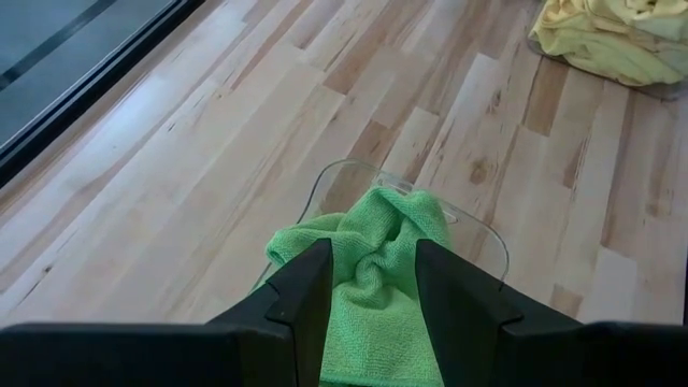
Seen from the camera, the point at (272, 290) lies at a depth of 7 centimetres.
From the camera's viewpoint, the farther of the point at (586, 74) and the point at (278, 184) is the point at (586, 74).
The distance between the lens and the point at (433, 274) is 9 centimetres.
